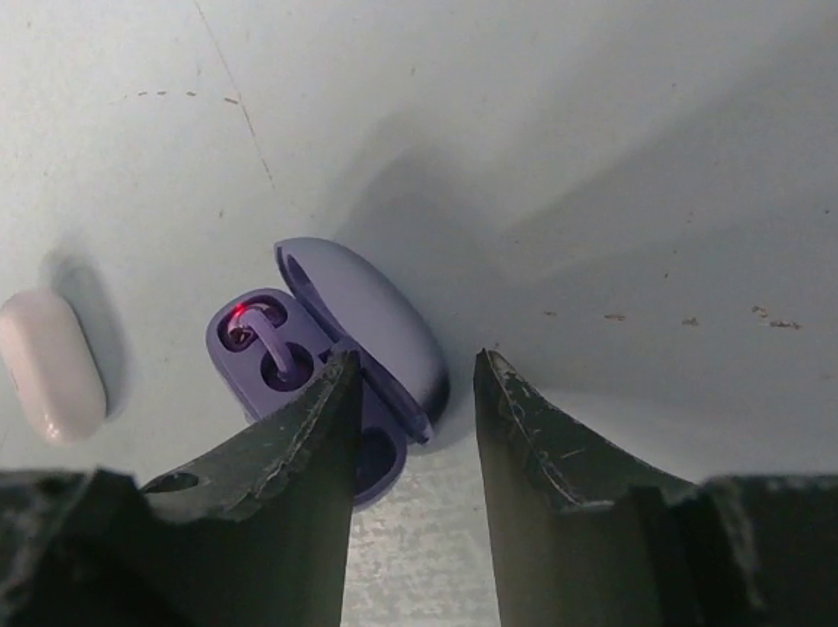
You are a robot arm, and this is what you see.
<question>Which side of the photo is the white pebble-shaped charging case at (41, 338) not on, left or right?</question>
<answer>right</answer>
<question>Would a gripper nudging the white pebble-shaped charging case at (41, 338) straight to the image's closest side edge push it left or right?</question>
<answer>left</answer>
